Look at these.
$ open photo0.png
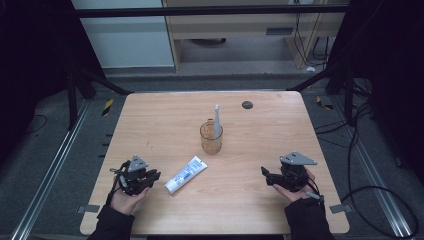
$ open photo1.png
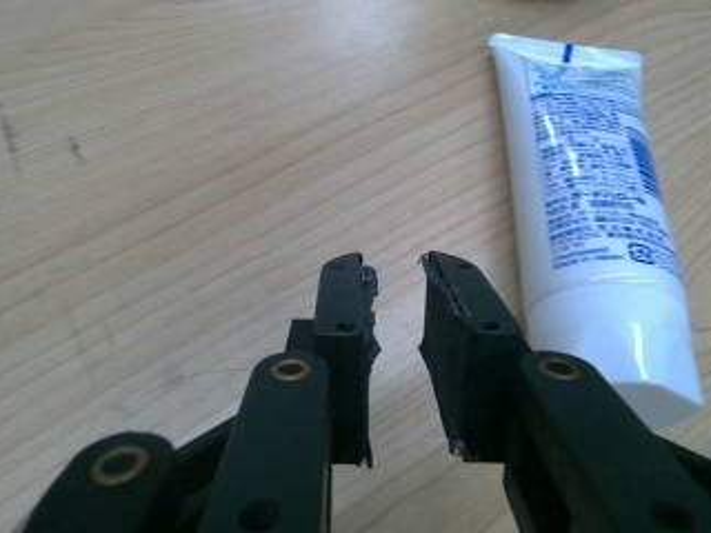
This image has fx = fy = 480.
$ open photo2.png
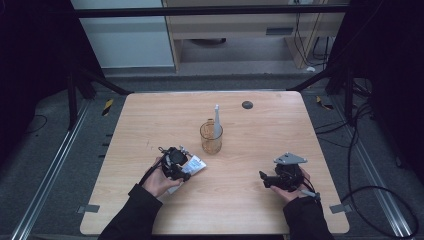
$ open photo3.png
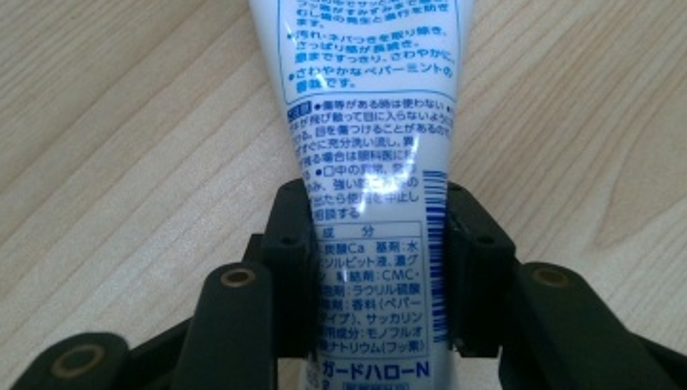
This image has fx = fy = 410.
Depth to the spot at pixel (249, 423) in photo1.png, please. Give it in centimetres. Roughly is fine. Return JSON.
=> {"value_cm": 6}
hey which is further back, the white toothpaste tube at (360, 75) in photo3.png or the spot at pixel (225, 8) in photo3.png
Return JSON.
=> {"value": "spot at pixel (225, 8) in photo3.png"}
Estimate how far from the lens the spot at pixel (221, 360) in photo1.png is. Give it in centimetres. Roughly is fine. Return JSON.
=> {"value_cm": 14}
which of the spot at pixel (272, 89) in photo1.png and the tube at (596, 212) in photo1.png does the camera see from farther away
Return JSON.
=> {"value": "spot at pixel (272, 89) in photo1.png"}
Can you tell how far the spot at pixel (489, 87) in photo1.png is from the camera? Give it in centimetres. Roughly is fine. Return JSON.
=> {"value_cm": 20}
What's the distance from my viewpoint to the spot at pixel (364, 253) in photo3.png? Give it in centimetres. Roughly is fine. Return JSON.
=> {"value_cm": 8}
